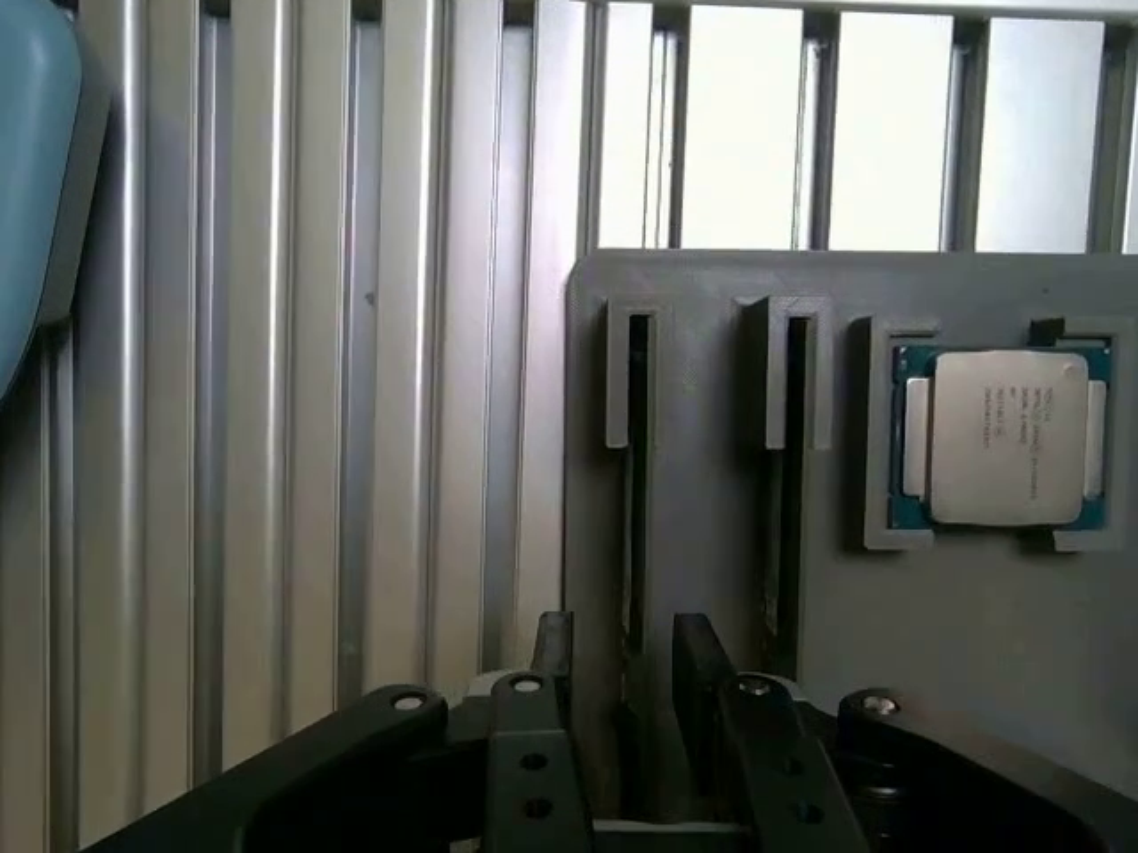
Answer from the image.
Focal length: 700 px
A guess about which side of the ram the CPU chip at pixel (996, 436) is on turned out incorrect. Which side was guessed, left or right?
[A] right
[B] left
[B] left
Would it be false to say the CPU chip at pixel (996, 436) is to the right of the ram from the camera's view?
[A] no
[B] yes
[A] no
